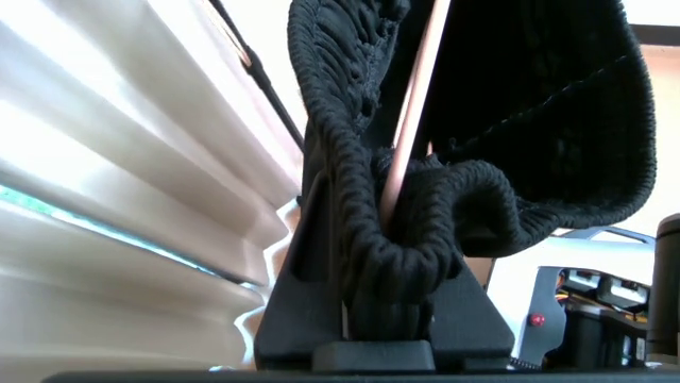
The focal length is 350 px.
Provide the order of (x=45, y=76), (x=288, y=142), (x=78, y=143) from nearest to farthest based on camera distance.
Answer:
(x=45, y=76) < (x=78, y=143) < (x=288, y=142)

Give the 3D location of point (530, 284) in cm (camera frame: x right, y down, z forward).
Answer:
(49.7, 23.6, 89.3)

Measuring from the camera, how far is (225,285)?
40.90 inches

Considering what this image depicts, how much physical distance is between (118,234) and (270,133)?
653 millimetres

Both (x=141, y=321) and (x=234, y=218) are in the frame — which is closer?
(x=141, y=321)

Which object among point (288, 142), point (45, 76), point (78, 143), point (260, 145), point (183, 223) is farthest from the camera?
point (288, 142)

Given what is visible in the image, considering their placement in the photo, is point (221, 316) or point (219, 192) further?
point (221, 316)

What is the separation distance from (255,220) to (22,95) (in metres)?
0.719

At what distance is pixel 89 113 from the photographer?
0.592m

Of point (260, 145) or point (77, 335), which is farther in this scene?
point (260, 145)

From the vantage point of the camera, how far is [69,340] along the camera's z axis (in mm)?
636

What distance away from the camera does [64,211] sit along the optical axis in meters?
0.585

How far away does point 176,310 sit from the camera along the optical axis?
972mm

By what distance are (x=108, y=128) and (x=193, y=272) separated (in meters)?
0.425

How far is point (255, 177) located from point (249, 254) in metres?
0.273

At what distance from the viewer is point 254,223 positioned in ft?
3.824

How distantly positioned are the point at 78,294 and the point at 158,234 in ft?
0.610

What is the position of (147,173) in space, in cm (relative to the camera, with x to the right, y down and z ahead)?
(-42.7, -4.4, 76.7)

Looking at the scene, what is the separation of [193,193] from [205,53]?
0.345 m

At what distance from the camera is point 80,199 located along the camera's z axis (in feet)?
1.957

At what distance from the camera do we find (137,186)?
2.439 ft

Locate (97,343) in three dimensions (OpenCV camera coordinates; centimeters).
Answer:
(-48.7, 30.1, 68.9)

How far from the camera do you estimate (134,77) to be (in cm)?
68.8
